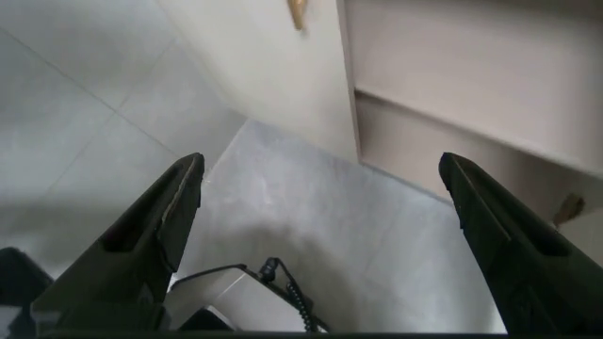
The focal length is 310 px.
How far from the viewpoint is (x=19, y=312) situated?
44.2cm

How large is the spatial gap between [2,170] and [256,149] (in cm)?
57.6

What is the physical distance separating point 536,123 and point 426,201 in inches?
15.32

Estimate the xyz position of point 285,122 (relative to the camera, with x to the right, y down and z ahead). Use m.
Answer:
(-0.037, -0.114, 0.767)

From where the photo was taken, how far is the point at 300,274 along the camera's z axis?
815 millimetres

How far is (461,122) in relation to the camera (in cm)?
45.4

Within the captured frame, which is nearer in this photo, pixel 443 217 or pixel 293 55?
pixel 293 55

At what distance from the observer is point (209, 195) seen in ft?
3.135

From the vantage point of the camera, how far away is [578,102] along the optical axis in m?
0.420

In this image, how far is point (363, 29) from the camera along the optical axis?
0.541 meters

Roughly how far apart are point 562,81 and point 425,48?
19.5 cm

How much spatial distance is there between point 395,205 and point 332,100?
0.382 m

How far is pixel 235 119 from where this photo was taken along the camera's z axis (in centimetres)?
96.4

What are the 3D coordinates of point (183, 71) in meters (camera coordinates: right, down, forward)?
(-0.286, -0.237, 0.743)

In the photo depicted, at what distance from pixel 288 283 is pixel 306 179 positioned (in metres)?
0.353

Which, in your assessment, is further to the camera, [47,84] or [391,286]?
[391,286]

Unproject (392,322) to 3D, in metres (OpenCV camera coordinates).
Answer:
(0.218, 0.367, 0.729)

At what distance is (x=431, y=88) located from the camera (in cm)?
47.9

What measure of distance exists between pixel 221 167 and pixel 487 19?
2.502ft

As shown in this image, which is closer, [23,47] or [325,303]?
[23,47]

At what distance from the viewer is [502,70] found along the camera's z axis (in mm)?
460
